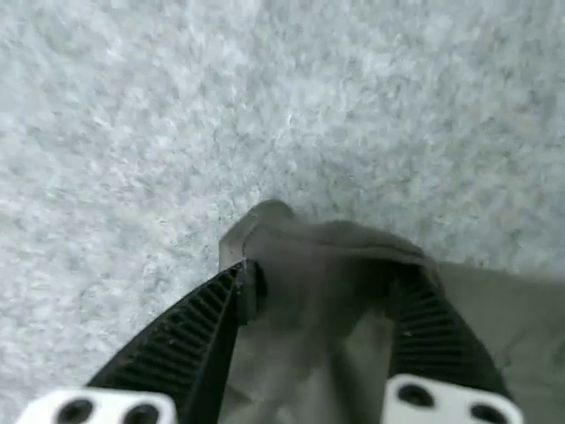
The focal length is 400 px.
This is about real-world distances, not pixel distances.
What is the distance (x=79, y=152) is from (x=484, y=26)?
132 millimetres

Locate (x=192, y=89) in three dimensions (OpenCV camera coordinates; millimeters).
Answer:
(-25, -37, 125)

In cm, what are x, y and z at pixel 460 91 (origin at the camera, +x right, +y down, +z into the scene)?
(5.9, -3.7, 12.6)

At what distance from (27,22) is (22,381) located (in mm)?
131

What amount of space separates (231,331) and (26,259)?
8.2cm

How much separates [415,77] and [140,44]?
8.4cm

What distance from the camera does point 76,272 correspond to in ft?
0.470

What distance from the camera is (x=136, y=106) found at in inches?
4.98

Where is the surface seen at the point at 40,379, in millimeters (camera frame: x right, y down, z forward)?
(-90, 67, 157)

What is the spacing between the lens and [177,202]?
0.445 feet

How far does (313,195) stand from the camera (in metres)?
0.136

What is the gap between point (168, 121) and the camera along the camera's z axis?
0.128m

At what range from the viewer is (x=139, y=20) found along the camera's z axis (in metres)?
0.119

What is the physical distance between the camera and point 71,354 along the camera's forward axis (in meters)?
0.153

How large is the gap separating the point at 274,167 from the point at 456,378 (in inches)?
3.12

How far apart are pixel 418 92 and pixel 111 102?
9.6 centimetres

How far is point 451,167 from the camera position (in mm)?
133

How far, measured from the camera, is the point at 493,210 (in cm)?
13.8
